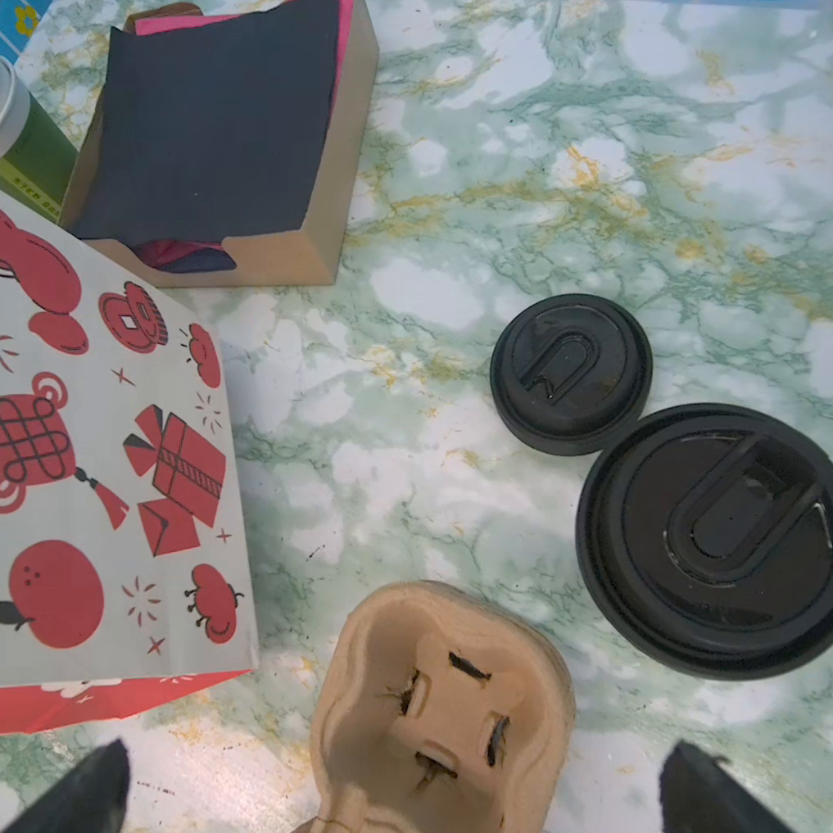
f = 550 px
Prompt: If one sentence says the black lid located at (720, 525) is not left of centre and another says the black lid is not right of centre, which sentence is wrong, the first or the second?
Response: the second

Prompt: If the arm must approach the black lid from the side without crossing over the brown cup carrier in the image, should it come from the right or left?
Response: right

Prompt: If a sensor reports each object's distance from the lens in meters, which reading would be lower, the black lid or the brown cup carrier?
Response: the black lid

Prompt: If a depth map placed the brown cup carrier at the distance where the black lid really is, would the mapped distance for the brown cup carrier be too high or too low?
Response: too low

